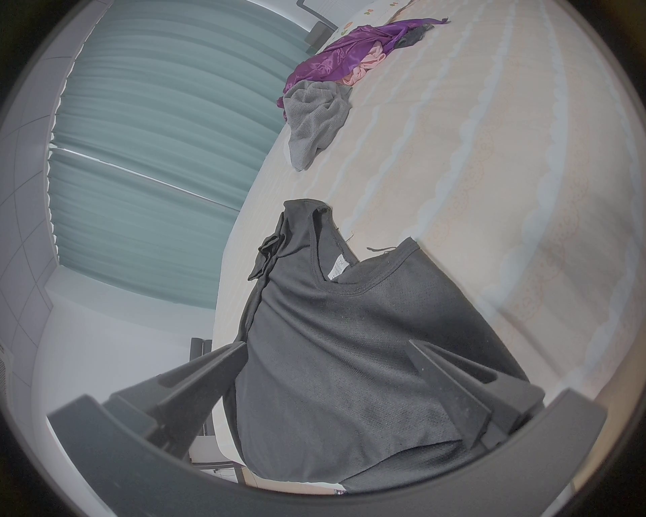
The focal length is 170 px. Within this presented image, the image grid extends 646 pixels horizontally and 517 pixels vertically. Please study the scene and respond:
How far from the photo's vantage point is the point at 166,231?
138.0 centimetres

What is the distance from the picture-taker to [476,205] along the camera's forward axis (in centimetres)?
9.7

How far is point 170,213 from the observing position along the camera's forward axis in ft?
4.25

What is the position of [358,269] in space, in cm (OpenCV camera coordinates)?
(3.4, 1.0, 16.3)

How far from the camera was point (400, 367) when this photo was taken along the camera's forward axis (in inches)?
4.03

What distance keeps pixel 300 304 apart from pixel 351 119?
0.33 m

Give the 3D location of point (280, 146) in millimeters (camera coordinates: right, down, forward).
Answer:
(-203, -535, 736)

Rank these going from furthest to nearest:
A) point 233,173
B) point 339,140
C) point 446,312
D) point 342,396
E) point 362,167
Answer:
point 233,173 → point 339,140 → point 362,167 → point 342,396 → point 446,312

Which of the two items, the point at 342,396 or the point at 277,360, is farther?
the point at 277,360

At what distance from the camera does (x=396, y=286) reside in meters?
0.13

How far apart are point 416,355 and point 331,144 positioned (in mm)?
348

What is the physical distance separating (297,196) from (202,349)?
2.45 metres

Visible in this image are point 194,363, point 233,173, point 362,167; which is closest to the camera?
point 194,363

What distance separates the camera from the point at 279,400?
0.20 m

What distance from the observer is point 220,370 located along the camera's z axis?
2.48 inches

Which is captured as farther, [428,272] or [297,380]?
[297,380]

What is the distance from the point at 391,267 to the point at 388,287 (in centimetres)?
1.7

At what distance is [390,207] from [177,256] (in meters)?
2.21

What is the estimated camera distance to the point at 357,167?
8.53 inches

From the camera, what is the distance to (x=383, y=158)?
7.17 inches

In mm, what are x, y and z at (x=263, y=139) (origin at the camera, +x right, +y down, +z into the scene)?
(-485, -986, 1224)

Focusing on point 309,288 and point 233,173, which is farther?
point 233,173

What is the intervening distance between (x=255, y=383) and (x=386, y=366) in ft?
0.93
